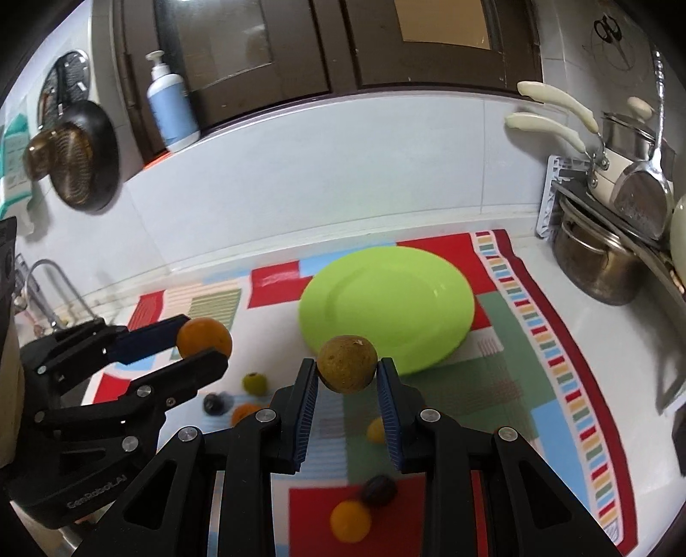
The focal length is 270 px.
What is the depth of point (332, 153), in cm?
32.8
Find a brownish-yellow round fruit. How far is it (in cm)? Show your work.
Location: (347, 363)
Opposite edges: (342, 335), (353, 393)
Span in pixels = √((353 − 342)² + (393 − 335)²) = 59 px
Real span ≈ 2.6 cm
Distance = focal length × real span / span in pixels = 270 × 2.6 / 59 = 11.9 cm
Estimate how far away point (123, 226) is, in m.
0.356
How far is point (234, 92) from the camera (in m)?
0.297
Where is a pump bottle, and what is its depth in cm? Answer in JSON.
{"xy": [172, 107], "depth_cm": 24.8}
